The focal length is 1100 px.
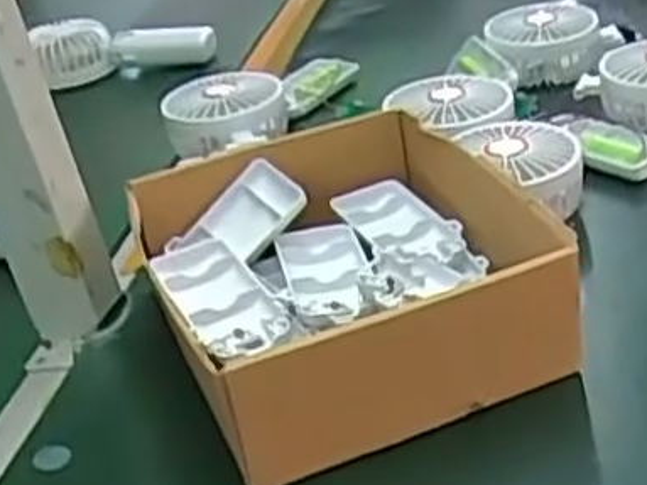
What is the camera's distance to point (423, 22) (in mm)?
1041

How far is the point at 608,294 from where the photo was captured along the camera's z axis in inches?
22.72

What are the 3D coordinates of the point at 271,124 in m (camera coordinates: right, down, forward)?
(-0.037, -0.085, 0.795)

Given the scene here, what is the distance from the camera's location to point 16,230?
1.929ft

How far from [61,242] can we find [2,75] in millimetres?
93

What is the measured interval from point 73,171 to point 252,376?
19.2 cm

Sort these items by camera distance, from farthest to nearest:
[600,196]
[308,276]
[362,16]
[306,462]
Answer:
[362,16] → [600,196] → [308,276] → [306,462]

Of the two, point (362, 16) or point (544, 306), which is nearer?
point (544, 306)

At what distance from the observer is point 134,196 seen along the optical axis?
0.61 metres

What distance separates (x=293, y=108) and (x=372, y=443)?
1.291 feet

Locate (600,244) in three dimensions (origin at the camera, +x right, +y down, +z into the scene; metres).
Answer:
(0.160, 0.001, 0.620)

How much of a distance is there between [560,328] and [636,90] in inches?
10.72

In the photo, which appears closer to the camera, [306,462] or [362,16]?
[306,462]

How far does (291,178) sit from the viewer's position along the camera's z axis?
616 mm

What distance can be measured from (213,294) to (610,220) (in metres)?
0.24

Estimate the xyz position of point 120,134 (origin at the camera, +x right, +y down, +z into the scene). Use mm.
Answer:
(-192, -103, 1076)

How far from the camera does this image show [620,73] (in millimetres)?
737

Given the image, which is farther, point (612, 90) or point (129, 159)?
point (129, 159)

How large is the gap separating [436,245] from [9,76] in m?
0.23

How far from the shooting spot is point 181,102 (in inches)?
30.92

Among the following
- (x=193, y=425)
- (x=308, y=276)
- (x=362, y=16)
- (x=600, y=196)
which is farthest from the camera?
(x=362, y=16)

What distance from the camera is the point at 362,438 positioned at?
1.609 feet

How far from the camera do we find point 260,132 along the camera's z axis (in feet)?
2.56
